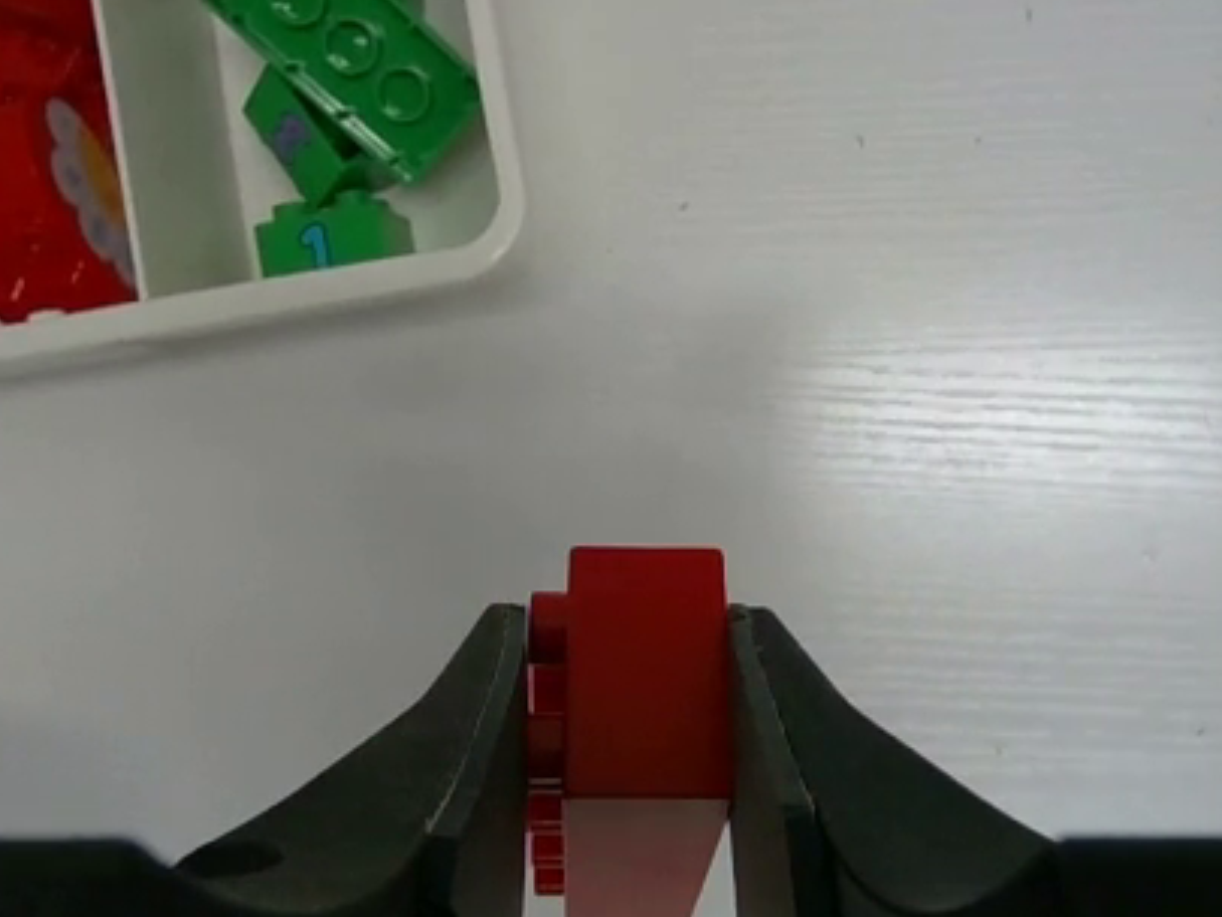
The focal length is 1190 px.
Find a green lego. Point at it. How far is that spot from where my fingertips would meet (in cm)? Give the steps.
Where the fingertips would meet: at (630, 633), depth: about 14.9 cm
Green lego: at (351, 233), depth: about 28.9 cm
Forward = object depth - fingertip depth = 28.9 - 14.9 = 14.0 cm
Right of the fingertips: about -7.1 cm
Down from the fingertips: about -7.7 cm
Total distance = sqrt(forward^2 + right^2 + down^2) = sqrt(14.0^2 + (-7.1)^2 + (-7.7)^2) = 17.5 cm
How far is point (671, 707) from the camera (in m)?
0.131
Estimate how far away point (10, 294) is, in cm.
28.7
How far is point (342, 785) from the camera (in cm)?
8.9
